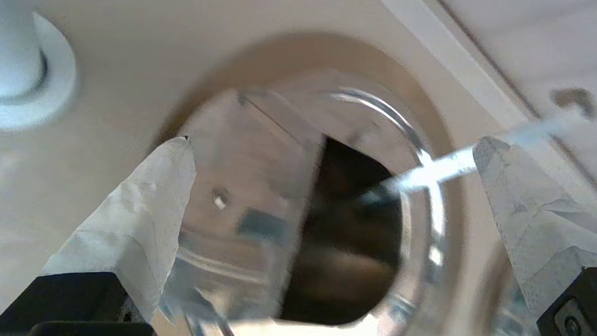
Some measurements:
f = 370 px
Need the farther of the spot at 75,67 and the spot at 557,139 from the camera.
A. the spot at 557,139
B. the spot at 75,67
Answer:
A.
How far away from the viewer does the spot at 307,112 sit?
A. 26.7 centimeters
B. 49.6 centimeters
Answer:
A.
Range to the spot at 179,129?
A. 86.8 centimeters
B. 22.1 centimeters
C. 43.8 centimeters
Answer:
B.
In the actual world, the spot at 41,204 is how far from the spot at 307,112?
A. 71.8 centimeters
B. 16.9 centimeters
C. 34.8 centimeters
Answer:
B.
Give me the depth of the spot at 41,204.
A. 11.5 centimeters
B. 4.6 centimeters
C. 18.3 centimeters
D. 7.3 centimeters
Answer:
C.
what is distance of the spot at 33,55 to the camera
A. 16.5 centimeters
B. 11.5 centimeters
Answer:
A.
please estimate depth for the spot at 368,316
A. 48.6 centimeters
B. 29.5 centimeters
Answer:
B.
